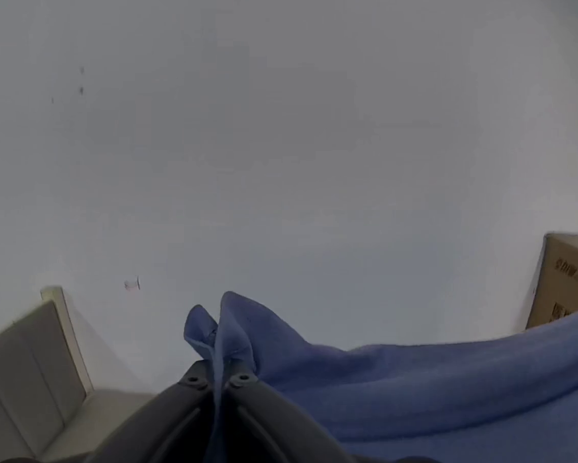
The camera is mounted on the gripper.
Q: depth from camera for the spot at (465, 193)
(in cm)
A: 67.6cm.
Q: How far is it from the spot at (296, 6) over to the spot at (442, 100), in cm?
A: 40.7cm.
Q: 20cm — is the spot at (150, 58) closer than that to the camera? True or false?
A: False.
